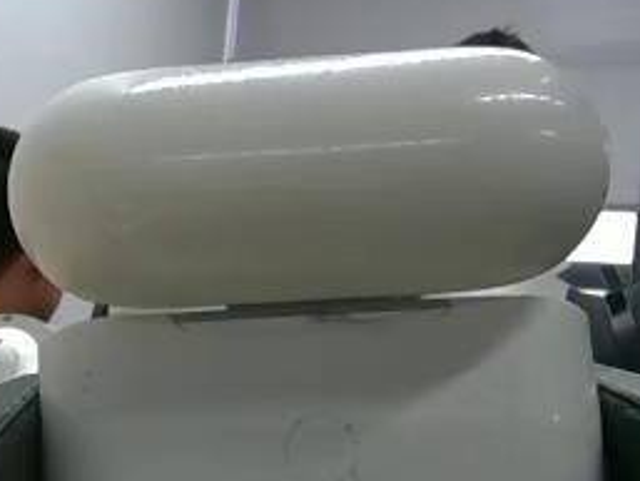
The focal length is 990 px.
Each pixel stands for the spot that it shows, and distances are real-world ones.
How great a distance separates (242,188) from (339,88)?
12 millimetres

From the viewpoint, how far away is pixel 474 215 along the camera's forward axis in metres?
0.084

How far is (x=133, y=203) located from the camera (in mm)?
82

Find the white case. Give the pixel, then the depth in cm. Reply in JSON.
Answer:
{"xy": [315, 474], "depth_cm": 8.4}

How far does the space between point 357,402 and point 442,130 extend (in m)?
0.024

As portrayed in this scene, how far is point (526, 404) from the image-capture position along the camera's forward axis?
8.7cm

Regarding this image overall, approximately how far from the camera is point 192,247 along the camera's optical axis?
8.4 centimetres

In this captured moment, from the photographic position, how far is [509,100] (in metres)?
0.084

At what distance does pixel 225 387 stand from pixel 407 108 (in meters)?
0.029

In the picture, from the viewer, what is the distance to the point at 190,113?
0.084 metres

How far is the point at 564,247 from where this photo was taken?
0.286 feet

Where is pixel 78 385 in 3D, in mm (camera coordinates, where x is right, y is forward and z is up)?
(-22, 88, -13)

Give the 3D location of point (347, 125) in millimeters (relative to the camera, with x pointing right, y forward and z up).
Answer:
(2, 83, 9)

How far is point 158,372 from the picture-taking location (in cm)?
8.8
